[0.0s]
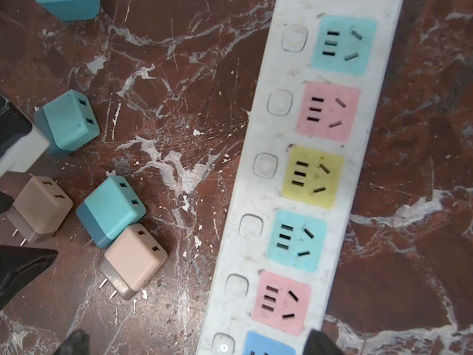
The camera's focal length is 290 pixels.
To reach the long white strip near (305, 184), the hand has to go right.
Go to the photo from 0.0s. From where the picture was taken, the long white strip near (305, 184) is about 7.9 inches away.
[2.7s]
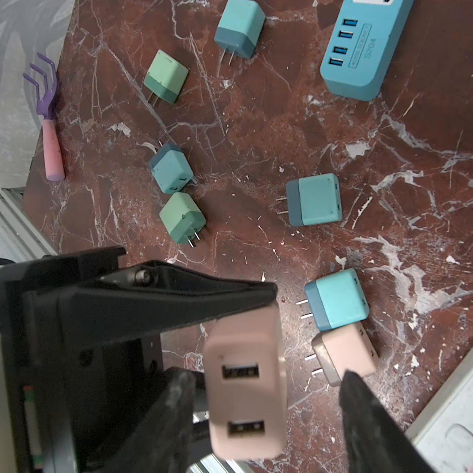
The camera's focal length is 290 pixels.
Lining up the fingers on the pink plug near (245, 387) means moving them 0.2 inches to the left and 0.1 inches down.
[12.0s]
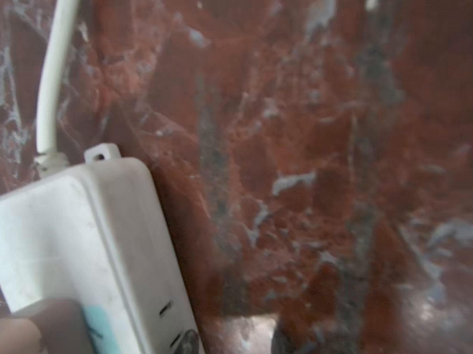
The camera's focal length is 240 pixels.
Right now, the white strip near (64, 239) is 2.7 inches from the gripper tips.
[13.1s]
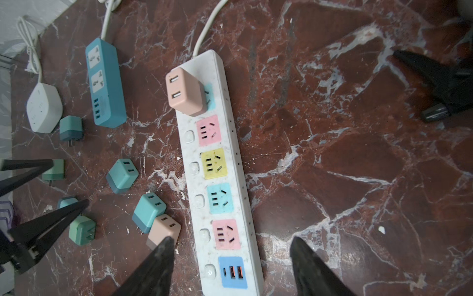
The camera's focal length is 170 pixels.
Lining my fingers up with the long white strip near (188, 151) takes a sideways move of 2.2 inches to the left.
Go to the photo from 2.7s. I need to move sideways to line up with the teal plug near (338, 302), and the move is 2.7 inches to the right.
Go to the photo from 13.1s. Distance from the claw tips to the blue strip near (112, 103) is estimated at 13.3 inches.
